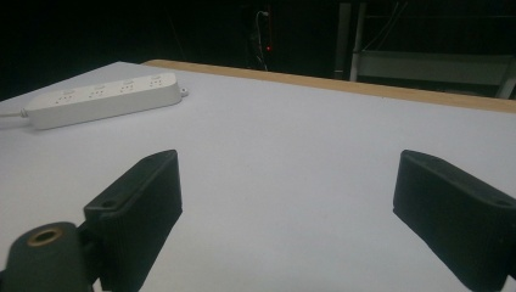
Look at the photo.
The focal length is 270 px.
Input: Camera-to-strip range? Reply in plain English.
Output: Maybe 38 centimetres.
Input: Need to know how long the strip is before moving on. Reply in plain English.
Output: It comes to about 23 centimetres.
